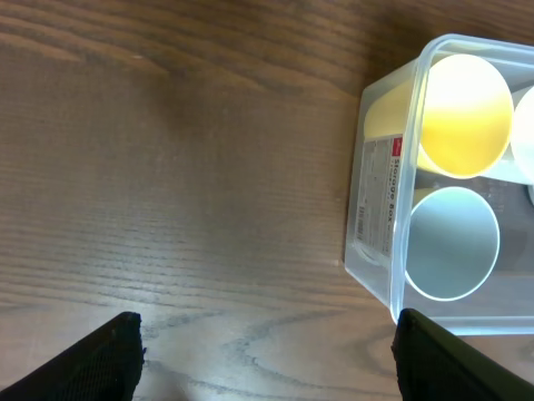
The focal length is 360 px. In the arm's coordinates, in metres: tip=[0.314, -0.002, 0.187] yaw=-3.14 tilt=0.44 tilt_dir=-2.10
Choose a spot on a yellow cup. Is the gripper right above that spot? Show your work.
Yellow cup: pixel (466, 124)
Spot straight below the gripper: (204, 229)
Offset right in the image ≈ 0.171 m
Offset up in the image ≈ 0.080 m
Image right, in the arm's axes = (cos(yaw), sin(yaw)) = (cos(-3.14), sin(-3.14)) = (-1.000, -0.002)
Image up, in the arm's axes = (-sin(yaw), cos(yaw)) = (0.002, -1.000)
Move = offset right · image right + offset up · image up = 0.171 · (-1.000, -0.002) + 0.080 · (0.002, -1.000) = (-0.171, -0.080) m
Target = tip + move = (0.314, -0.002) + (-0.171, -0.080) = (0.143, -0.082) m
Length of the move = √((-0.171)² + (-0.080)²) = 0.189 m
Lined up (within 0.02 m)? 0.189 ≥ 0.02, so no
